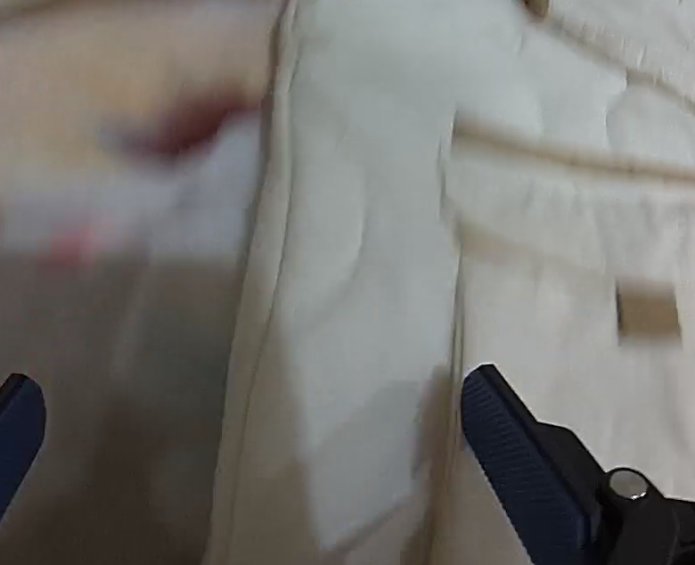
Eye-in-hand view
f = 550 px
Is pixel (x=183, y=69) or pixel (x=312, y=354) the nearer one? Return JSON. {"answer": "pixel (x=312, y=354)"}
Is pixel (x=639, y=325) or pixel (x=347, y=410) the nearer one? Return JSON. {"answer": "pixel (x=347, y=410)"}
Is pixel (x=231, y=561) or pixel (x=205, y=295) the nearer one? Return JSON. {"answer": "pixel (x=231, y=561)"}
